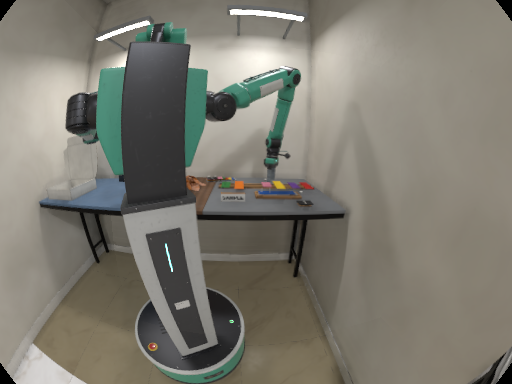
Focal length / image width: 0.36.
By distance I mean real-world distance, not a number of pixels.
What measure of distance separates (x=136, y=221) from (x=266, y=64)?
137.5cm

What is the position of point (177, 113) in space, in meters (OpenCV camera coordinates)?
(-0.170, -0.170, 0.353)

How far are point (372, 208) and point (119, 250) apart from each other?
7.213ft

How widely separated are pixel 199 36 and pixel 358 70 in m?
1.21

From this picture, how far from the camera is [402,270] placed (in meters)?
0.45

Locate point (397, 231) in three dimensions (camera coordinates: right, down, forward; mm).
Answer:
(495, 138, 506)

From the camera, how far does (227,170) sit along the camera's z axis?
1.41 m

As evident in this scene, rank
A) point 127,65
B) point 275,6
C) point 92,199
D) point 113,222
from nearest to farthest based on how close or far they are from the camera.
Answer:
point 127,65
point 92,199
point 275,6
point 113,222

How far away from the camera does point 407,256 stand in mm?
442

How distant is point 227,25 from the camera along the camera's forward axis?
3.424 feet

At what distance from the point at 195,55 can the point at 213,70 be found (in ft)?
0.69

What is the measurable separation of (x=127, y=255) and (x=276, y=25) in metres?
2.54

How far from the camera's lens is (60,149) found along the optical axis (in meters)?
0.88

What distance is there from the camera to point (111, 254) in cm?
146.2

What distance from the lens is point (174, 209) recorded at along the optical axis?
0.39 metres

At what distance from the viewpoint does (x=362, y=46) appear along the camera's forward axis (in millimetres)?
573

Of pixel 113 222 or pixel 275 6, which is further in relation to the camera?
pixel 113 222

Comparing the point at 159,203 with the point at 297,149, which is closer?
the point at 159,203

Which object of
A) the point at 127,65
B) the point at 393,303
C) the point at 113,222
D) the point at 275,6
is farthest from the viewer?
the point at 113,222

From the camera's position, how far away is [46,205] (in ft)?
2.22

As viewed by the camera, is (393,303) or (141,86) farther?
(393,303)

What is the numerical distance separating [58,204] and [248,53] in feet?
5.61

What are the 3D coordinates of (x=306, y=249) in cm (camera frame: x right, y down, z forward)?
(40.9, 46.6, 141.4)
